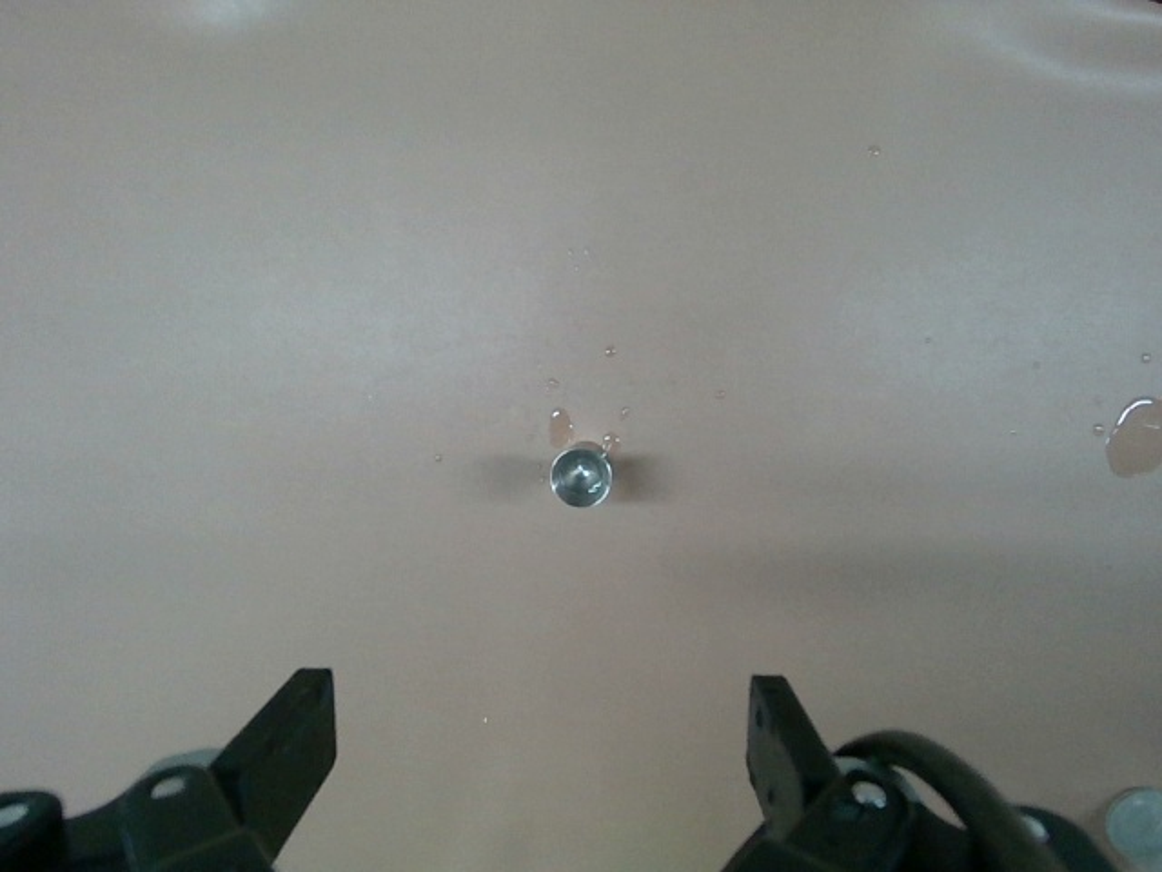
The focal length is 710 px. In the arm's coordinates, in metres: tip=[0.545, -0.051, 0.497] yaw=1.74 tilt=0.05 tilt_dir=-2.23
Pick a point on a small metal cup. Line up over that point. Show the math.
Small metal cup: pixel (583, 471)
Spot straight below the gripper: (593, 497)
Error right in the image: about -0.008 m
Error up in the image: about 0.021 m
Image right, in the arm's axes = (cos(yaw), sin(yaw)) = (cos(1.74), sin(1.74)) = (-0.168, 0.986)
Image up, in the arm's axes = (-sin(yaw), cos(yaw)) = (-0.986, -0.168)
Move = error right * image right + error up * image up = -0.008 * (-0.168, 0.986) + 0.021 * (-0.986, -0.168) = (-0.019, -0.011) m
New position = tip + move = (0.545, -0.051) + (-0.019, -0.011) = (0.526, -0.062) m
Distance to move = sqrt((-0.019)^2 + (-0.011)^2) = 0.022 m
Already lined up (within 0.02 m)? 0.022 >= 0.02, so no
